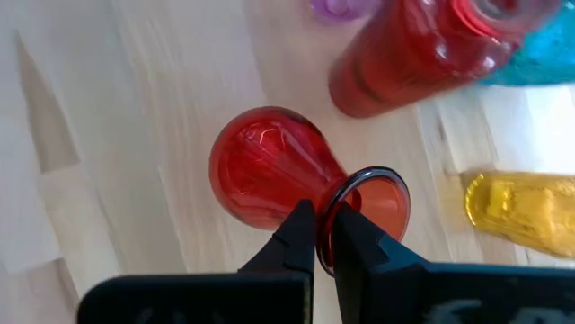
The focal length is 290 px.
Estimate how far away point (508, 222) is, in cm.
22.6
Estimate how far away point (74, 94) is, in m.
0.239
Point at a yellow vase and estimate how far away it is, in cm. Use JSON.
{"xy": [519, 203], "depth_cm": 22.0}
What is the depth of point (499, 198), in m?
0.239
